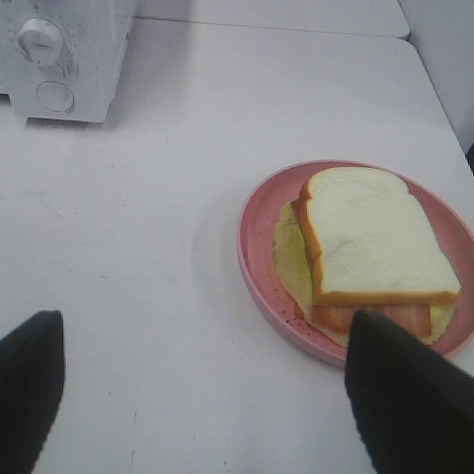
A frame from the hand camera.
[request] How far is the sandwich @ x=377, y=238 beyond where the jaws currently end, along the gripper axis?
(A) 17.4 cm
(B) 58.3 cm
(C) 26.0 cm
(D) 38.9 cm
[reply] (C)
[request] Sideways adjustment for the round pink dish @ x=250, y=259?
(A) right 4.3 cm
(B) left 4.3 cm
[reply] (A)
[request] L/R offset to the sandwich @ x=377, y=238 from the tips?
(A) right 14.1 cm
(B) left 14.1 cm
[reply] (A)
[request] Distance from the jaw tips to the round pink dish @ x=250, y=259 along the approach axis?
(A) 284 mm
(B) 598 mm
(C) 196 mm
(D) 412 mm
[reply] (A)
